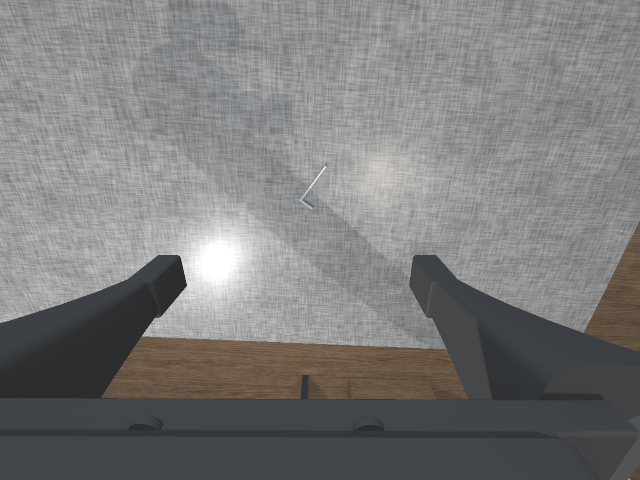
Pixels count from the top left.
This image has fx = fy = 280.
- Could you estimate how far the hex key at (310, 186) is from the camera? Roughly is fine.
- 38 cm
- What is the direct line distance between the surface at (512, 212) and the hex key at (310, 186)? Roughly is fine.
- 29 cm
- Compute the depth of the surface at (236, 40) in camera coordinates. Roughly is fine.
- 32 cm
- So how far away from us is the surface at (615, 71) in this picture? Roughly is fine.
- 33 cm
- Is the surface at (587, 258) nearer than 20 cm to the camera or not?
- no
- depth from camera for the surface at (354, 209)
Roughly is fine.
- 40 cm
